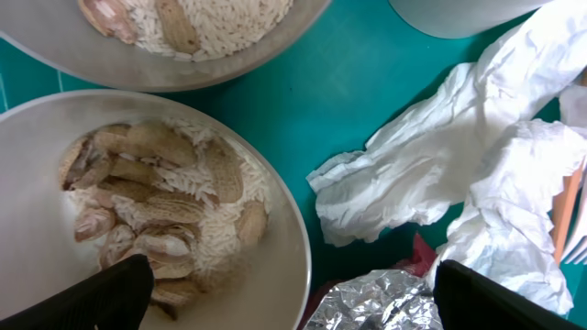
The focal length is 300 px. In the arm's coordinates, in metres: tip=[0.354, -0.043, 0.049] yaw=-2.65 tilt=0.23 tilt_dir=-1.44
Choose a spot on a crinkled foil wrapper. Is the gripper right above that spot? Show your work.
Crinkled foil wrapper: at (383, 301)
Spot straight below the gripper: (288, 247)
Offset right in the image ≈ 0.042 m
Offset up in the image ≈ -0.032 m
Image right, in the arm's axes = (cos(yaw), sin(yaw)) = (cos(-2.65), sin(-2.65)) = (-0.882, -0.472)
Image up, in the arm's axes = (-sin(yaw), cos(yaw)) = (0.472, -0.882)
Move = offset right × image right + offset up × image up = 0.042 × (-0.882, -0.472) + (-0.032) × (0.472, -0.882) = (-0.052, 0.008) m
Target = tip + move = (0.354, -0.043) + (-0.052, 0.008) = (0.302, -0.035) m
Distance to move = √((-0.052)² + 0.008²) = 0.053 m
Lined up (within 0.02 m)? 0.053 ≥ 0.02, so no
